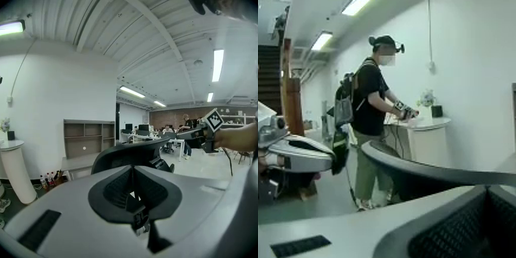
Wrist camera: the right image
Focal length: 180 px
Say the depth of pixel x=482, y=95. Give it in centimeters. ~149.5 cm.
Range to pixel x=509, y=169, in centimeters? ~103.6 cm.
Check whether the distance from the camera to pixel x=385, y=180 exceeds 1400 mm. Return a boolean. True
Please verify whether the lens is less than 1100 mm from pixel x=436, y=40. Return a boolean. False
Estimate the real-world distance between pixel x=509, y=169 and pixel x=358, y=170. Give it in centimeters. ~130.4 cm.
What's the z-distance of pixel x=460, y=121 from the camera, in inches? ~69.7 in.
